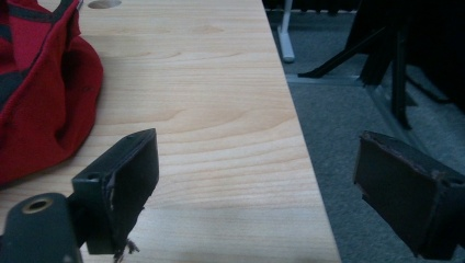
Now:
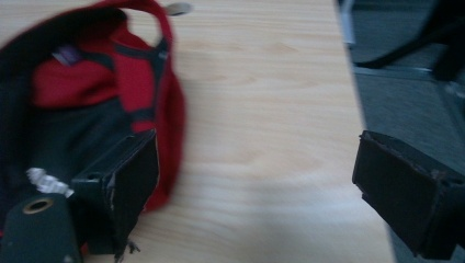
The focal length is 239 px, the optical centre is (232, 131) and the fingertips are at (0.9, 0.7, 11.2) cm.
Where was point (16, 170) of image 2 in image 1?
out of view
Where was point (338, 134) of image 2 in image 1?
[266, 89]
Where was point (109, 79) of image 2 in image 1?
[8, 50]
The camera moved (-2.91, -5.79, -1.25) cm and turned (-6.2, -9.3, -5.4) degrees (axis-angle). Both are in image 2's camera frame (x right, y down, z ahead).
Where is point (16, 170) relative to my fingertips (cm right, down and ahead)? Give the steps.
Same point in image 1: out of view, so can't triangulate
Depth ≈ 19.1 cm
Right of the camera ≈ -17.4 cm
Down from the camera ≈ 3.2 cm
From the fingertips = (right, down, depth) - fingertips = (-17.4, 3.2, 19.1) - (0.9, 0.7, 11.2) = (-18.3, 2.5, 7.9) cm
Between the fingers? no
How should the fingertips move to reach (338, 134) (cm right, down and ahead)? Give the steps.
Same point in image 1: (266, 89)
Lens distortion: small
With the camera's turn undone = (266, 89) rotated by (6.2, 9.3, 5.4) degrees = (314, 65)
Disparity in y = 65 - 134 = -69 px
Pixels from centre = 65 - 131 = -66 px
Depth = (focal length * move down - pixels from centre * move ahead) / disparity = (239 * (-5.79) - (-66) * (-1.25)) / (-69) = (-1383.81 - 82.5) / (-69) = -1466.31 / (-69) = 21.3 cm
Right of the camera = (x - centre x) * depth / focal length = (338 - 232) * 21.3 / 239 = 9.4 cm
Down from the camera = (y - centre y) * depth / focal length = (134 - 131) * 21.3 / 239 = 0.3 cm
From the fingertips = (right, down, depth) - fingertips = (9.4, 0.3, 21.3) - (0.9, 0.7, 11.2) = (8.5, -0.4, 10.1) cm
Between the fingers? no
